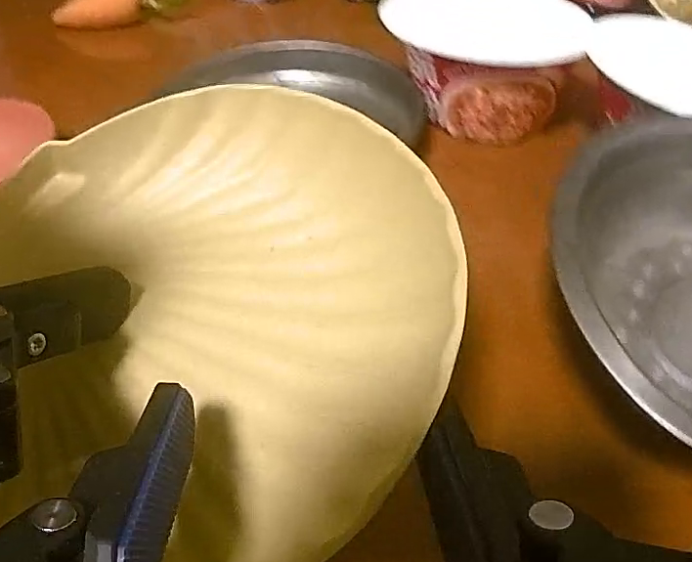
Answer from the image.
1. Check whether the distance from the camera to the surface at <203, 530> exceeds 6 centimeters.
Yes
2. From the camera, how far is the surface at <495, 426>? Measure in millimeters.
About 183 millimeters from the camera.
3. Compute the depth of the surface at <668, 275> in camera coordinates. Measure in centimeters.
Maybe 21.1 centimeters.
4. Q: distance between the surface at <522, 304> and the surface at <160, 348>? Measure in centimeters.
Estimated: 13.1 centimeters.
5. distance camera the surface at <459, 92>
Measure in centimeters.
26.4 centimeters from the camera.
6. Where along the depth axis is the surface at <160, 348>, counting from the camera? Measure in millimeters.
It's 152 millimeters away.
